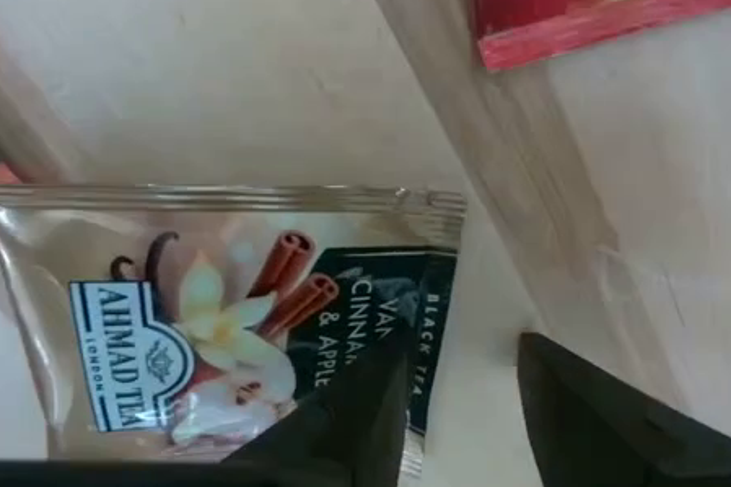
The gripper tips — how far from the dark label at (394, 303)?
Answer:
2.7 centimeters
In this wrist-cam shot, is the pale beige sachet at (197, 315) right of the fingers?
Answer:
no
